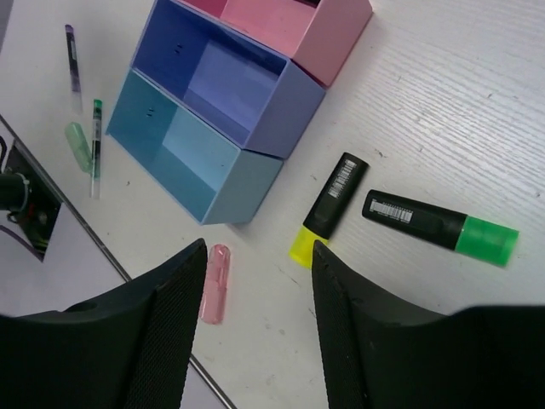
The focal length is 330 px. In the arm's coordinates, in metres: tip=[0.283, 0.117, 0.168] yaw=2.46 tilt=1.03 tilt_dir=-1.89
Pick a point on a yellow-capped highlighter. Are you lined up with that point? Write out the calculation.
Yellow-capped highlighter: at (332, 204)
Going straight down, the gripper lands at: (358, 236)
Offset right in the image ≈ -0.018 m
Offset up in the image ≈ 0.027 m
Image right, in the arm's axes = (cos(yaw), sin(yaw)) = (cos(2.46), sin(2.46)) = (-0.777, 0.630)
Image up, in the arm's axes = (-sin(yaw), cos(yaw)) = (-0.630, -0.777)
Move = offset right × image right + offset up × image up = -0.018 × (-0.777, 0.630) + 0.027 × (-0.630, -0.777) = (-0.003, -0.032) m
Goal = tip + move = (0.283, 0.117) + (-0.003, -0.032) = (0.280, 0.085) m
Distance to move = √((-0.003)² + (-0.032)²) = 0.032 m
Lined up (within 0.02 m)? 0.032 ≥ 0.02, so no
